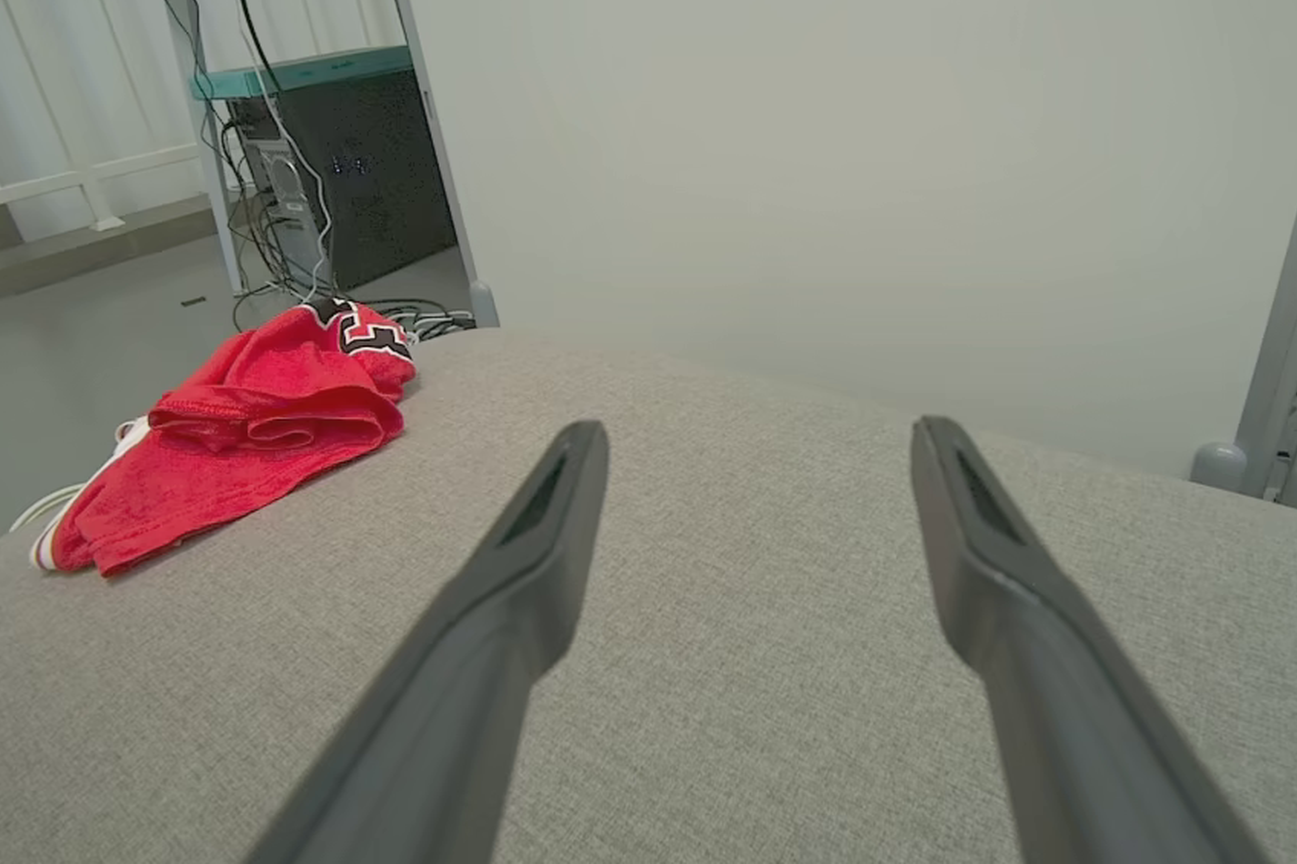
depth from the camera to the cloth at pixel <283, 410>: 42.5 centimetres
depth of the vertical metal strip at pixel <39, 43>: 200.4 centimetres
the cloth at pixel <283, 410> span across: 8.0 centimetres
